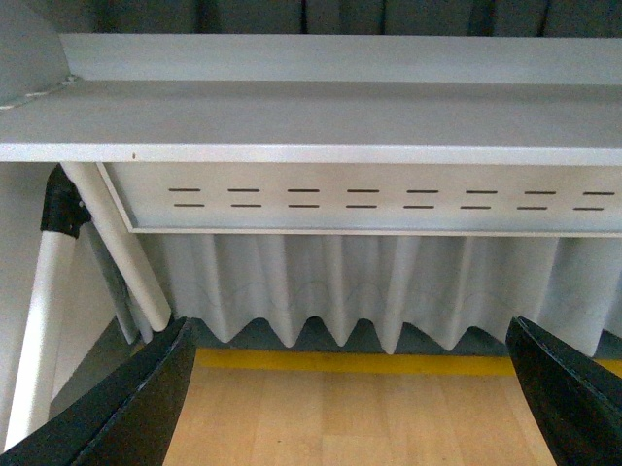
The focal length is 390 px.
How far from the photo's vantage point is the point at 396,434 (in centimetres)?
66.7

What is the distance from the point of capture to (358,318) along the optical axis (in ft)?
2.50

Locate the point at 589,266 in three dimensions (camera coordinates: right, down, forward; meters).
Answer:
(0.472, 0.047, 0.650)

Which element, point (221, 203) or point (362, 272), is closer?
point (221, 203)

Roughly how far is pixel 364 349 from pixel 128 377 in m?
0.78

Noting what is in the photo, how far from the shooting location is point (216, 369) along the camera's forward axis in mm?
787

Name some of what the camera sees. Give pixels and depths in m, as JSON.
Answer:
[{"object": "black joint", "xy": [62, 210], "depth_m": 0.494}]

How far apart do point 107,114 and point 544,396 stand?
481mm

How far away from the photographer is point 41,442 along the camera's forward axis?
61 millimetres

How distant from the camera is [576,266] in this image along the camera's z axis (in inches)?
25.94

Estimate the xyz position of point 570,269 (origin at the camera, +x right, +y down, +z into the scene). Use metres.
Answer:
(0.451, 0.054, 0.668)

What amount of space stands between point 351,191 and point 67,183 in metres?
0.36

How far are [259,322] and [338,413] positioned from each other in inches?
9.42

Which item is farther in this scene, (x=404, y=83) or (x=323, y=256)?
(x=323, y=256)

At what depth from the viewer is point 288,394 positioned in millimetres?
739

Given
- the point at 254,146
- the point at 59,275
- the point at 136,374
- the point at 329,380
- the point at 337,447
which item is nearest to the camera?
the point at 136,374

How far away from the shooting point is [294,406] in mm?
717

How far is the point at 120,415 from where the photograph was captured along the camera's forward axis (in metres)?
0.07
